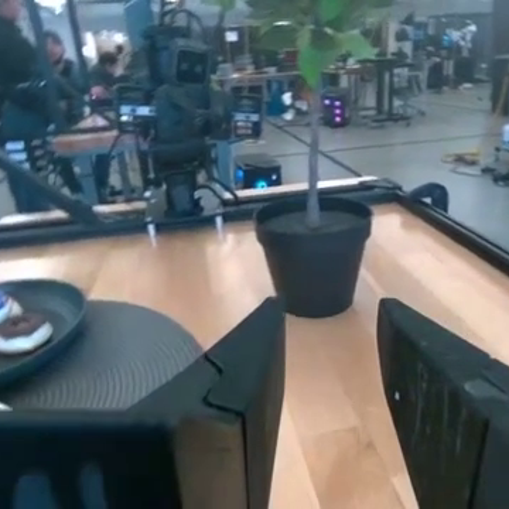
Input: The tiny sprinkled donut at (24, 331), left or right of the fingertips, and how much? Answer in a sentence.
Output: In the left-right direction, the tiny sprinkled donut at (24, 331) is displaced from the claw by 9.9 inches to the left.
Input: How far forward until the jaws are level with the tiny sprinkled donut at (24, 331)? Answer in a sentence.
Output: The remaining forward travel before the fingers are even with the tiny sprinkled donut at (24, 331) is 10.8 inches.
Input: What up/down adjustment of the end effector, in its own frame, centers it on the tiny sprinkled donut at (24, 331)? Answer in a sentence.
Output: The up/down move of the end effector in its own frame that lines it up with the tiny sprinkled donut at (24, 331) is 6.3 inches down.
